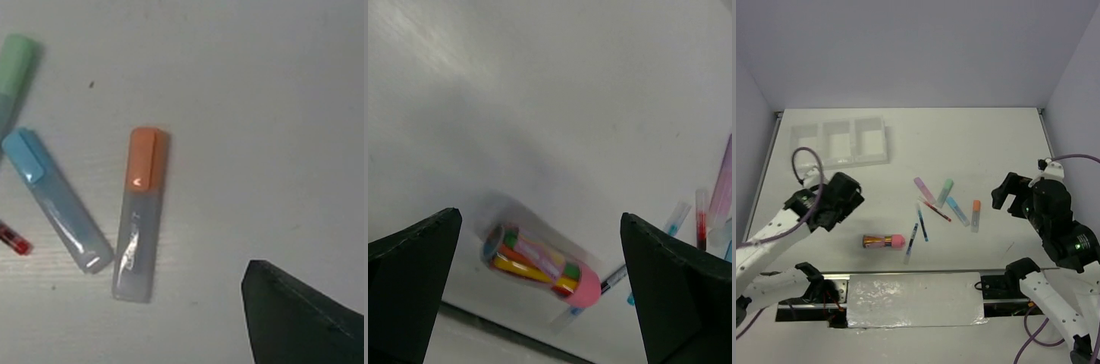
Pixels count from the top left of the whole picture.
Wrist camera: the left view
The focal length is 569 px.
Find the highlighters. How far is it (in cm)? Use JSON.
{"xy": [62, 205], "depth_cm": 39.9}
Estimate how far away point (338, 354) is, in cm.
8.9
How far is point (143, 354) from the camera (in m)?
0.374
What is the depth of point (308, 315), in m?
0.102
